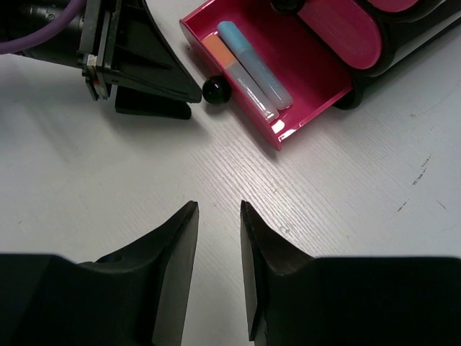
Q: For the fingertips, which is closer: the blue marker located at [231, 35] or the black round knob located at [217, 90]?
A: black round knob
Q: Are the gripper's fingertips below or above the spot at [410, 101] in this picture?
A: below
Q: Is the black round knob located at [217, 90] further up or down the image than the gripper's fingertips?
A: up
